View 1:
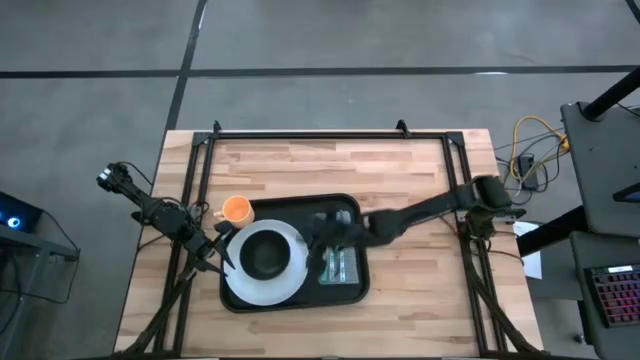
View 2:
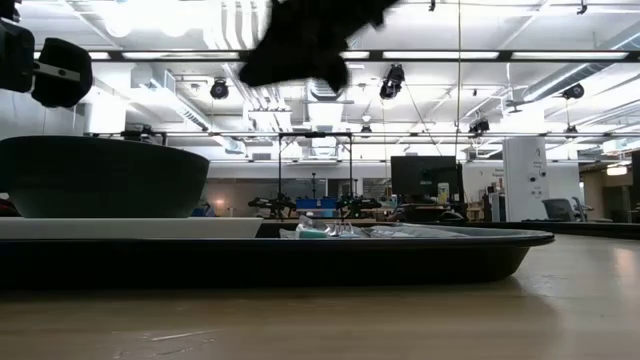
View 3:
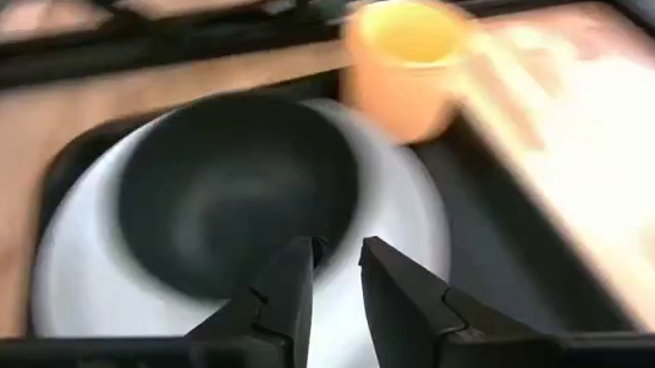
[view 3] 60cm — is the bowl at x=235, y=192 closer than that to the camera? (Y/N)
Y
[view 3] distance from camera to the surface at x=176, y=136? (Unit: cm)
24.7cm
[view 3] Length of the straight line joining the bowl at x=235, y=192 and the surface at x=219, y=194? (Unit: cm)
1.1cm
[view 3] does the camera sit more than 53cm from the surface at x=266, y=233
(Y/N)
N
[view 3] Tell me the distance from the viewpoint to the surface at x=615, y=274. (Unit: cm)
27.7cm
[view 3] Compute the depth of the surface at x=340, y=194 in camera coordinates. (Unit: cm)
25.7cm
